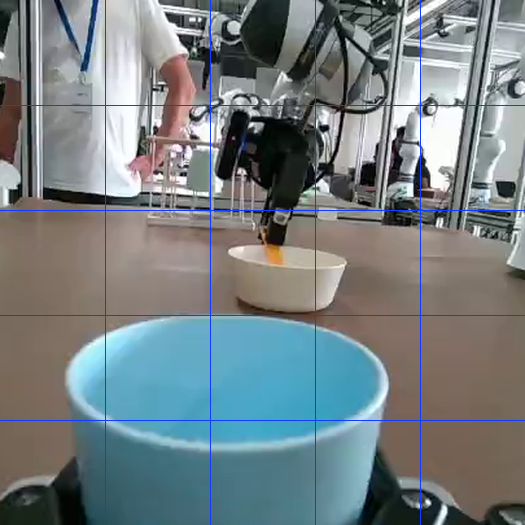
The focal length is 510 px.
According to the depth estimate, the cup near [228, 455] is 8.2 centimetres from the camera.
